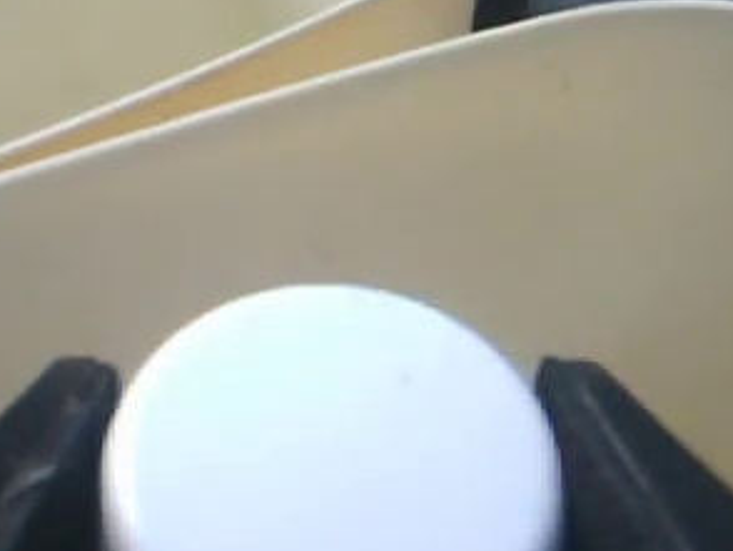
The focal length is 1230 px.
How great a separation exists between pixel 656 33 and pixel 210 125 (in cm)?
8.2

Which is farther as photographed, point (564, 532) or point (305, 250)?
point (305, 250)

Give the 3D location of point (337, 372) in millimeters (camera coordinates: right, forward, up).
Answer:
(-3, 111, -8)

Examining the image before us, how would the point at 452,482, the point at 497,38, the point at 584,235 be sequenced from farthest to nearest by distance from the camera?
the point at 584,235 > the point at 497,38 > the point at 452,482

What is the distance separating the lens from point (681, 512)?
0.300 ft

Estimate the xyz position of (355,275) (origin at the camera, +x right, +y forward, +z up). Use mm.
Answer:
(-2, 211, 0)

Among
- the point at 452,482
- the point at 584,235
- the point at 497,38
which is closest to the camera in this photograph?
the point at 452,482

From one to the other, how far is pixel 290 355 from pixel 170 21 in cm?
27.8

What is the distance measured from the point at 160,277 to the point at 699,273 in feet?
0.351

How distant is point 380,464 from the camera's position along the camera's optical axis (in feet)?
0.342

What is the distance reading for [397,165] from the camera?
0.203 metres

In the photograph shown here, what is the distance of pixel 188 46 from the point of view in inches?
14.77

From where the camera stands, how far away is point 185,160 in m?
0.186

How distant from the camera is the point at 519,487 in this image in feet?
0.341

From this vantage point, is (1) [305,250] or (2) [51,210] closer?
(2) [51,210]

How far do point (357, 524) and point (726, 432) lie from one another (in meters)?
0.173

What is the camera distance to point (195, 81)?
0.639ft

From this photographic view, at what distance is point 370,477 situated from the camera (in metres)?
0.104

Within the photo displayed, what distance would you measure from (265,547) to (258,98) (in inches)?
3.98

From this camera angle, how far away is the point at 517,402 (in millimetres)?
110

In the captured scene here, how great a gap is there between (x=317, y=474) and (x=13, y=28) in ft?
0.946

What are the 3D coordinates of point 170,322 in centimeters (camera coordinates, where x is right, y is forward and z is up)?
(-3.2, 20.0, -0.8)

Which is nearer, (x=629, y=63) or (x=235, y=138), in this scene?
(x=235, y=138)
